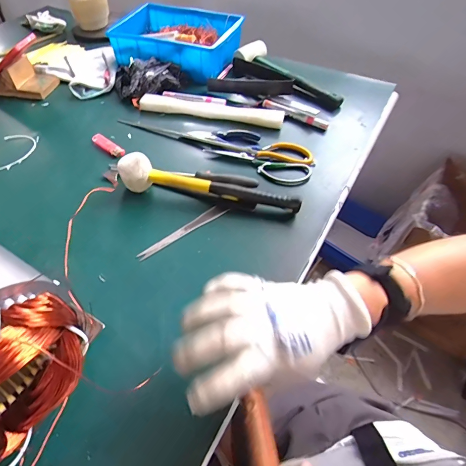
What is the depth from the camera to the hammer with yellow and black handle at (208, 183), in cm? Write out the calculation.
Edge pixels: (118, 173), (299, 198)
Physical size parallel to the image plane ≈ 28.4 cm
Size in the image = √((299 - 118)² + (198 - 173)²) = 183 px
Focal length ≈ 330 px
Depth = focal length × physical size / size in the image = 330 × 28.4 / 183 = 51.2 cm
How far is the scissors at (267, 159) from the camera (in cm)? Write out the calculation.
Edge pixels: (184, 139), (312, 155)
Physical size parallel to the image plane ≈ 23.6 cm
Size in the image = √((312 - 184)² + (155 - 139)²) = 129 px
Depth = focal length × physical size / size in the image = 330 × 23.6 / 129 = 60.4 cm
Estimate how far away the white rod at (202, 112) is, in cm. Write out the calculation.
Edge pixels: (139, 102), (283, 120)
Physical size parallel to the image plane ≈ 30.3 cm
Size in the image = √((283 - 139)² + (120 - 102)²) = 145 px
Depth = focal length × physical size / size in the image = 330 × 30.3 / 145 = 69.0 cm
